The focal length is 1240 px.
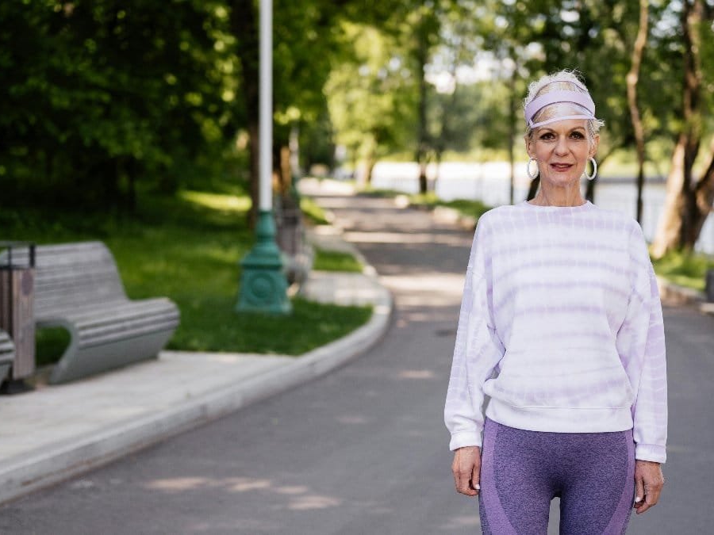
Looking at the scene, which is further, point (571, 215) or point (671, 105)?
point (671, 105)

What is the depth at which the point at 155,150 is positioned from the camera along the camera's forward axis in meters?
21.6

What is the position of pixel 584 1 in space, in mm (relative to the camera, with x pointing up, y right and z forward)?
(6601, 5645, 30912)

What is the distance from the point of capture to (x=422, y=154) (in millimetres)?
58200

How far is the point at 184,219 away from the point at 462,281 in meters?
12.5

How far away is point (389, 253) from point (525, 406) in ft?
84.2

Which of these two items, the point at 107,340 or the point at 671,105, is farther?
the point at 671,105

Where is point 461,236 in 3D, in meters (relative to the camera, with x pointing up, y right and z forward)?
(0.88, 2.95, 35.23)

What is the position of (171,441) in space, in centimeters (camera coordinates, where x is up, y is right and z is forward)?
(-115, -122, 821)

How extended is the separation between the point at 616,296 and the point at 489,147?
41601 mm

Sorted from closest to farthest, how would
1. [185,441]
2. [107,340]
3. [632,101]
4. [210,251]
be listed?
[185,441] < [107,340] < [210,251] < [632,101]

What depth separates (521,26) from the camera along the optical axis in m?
31.8

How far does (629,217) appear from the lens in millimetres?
3147

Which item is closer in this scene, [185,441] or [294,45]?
[185,441]

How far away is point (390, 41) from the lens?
58.2 metres

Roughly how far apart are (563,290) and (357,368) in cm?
879

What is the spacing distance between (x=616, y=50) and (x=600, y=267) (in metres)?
32.7

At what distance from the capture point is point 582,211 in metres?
3.13

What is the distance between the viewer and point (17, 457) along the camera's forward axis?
691cm

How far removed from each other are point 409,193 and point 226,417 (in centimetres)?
5992

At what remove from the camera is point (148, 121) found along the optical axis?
938 inches

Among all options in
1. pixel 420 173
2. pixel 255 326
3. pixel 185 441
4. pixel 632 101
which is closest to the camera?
pixel 185 441

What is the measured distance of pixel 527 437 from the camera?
3.05 metres
